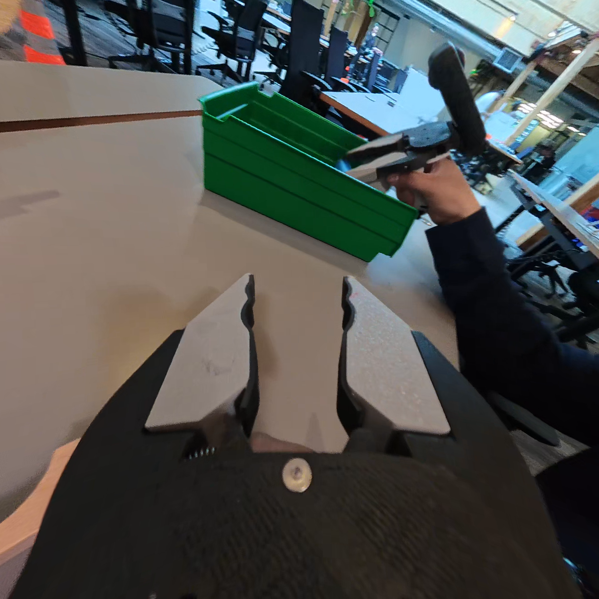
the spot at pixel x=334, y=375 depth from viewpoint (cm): 23.8
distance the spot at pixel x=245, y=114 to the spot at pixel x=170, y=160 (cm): 15.4
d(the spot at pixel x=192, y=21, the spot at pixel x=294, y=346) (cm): 343.6
